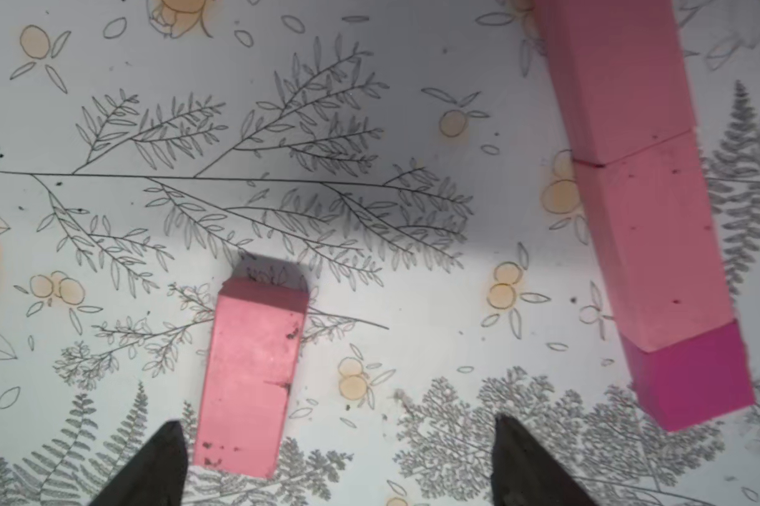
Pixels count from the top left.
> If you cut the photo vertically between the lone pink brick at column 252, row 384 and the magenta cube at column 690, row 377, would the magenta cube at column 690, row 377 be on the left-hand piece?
No.
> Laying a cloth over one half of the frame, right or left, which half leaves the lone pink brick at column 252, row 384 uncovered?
Right.
